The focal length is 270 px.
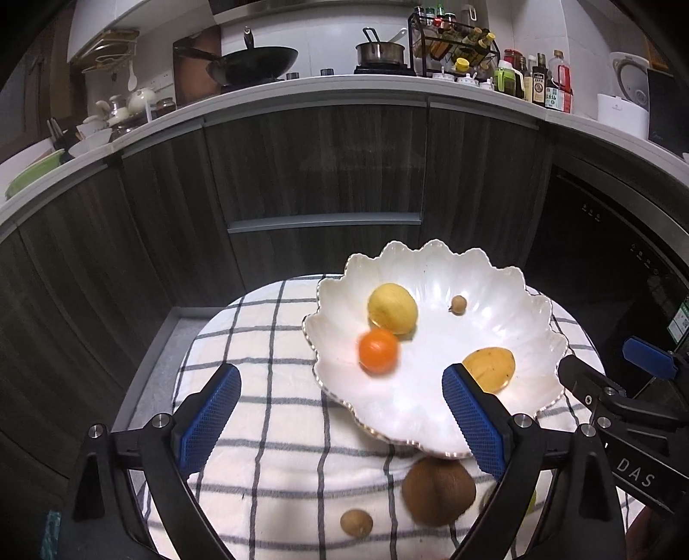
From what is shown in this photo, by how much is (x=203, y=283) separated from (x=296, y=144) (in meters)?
0.61

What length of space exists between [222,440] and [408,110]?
2.419 feet

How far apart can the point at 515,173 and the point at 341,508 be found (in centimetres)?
85.7

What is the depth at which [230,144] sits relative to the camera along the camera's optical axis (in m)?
0.59

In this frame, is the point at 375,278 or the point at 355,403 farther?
the point at 375,278

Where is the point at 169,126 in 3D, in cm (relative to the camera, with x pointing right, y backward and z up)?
(-48.1, -51.1, 46.4)

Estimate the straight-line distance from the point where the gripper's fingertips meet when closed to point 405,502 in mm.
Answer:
141

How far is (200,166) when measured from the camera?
618 mm

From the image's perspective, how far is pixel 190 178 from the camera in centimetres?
63.8

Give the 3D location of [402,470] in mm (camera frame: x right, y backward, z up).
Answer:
(54, -191, -157)

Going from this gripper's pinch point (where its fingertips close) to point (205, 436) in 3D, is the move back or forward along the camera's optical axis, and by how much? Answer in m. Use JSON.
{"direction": "back", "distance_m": 0.060}

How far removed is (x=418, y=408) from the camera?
24.0 cm

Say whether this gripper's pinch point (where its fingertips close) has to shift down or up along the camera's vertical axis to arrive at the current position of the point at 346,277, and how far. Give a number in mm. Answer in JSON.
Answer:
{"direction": "up", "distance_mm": 54}

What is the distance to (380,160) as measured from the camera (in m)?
0.62

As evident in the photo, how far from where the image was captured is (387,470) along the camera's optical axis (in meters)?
0.19

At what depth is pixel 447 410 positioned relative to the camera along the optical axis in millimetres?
232

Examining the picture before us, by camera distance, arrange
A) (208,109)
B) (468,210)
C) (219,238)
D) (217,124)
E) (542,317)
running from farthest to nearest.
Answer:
1. (219,238)
2. (468,210)
3. (217,124)
4. (208,109)
5. (542,317)

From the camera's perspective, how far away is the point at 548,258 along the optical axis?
0.62m

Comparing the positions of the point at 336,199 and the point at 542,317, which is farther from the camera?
the point at 336,199

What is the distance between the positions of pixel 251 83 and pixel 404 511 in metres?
1.07

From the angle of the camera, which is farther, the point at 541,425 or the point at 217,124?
the point at 217,124

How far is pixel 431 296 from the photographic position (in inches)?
14.01

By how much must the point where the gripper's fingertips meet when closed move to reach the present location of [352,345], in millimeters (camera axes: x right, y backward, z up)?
(12, -169, -26)

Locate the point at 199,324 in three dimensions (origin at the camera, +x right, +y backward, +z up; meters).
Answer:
(-0.609, -1.016, -0.137)

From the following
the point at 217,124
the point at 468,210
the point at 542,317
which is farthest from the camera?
the point at 468,210

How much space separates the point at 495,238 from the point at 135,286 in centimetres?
125.6

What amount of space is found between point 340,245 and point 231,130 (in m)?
0.47
